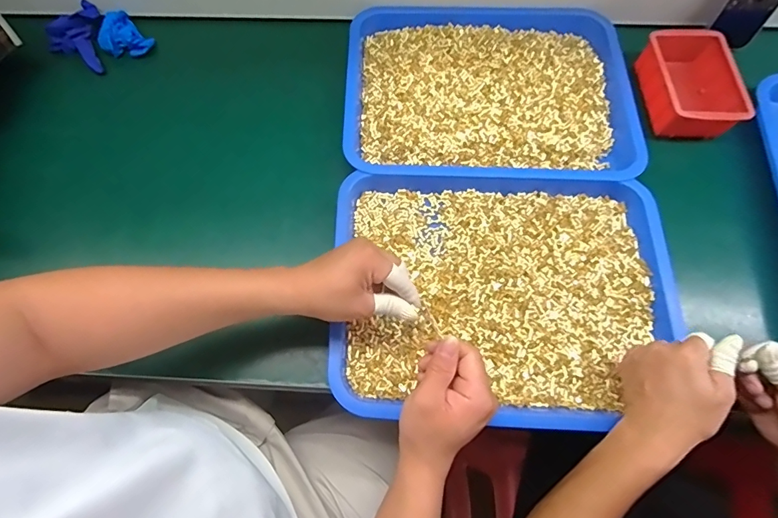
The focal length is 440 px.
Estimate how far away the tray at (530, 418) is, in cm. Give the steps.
Edge pixels: (330, 330), (687, 330)
Physical size ≈ 41.8 cm
Apparent size = 687 - 330 = 357 px
Depth = focal length · physical size / apparent size = 440 · 41.8 / 357 = 51.5 cm
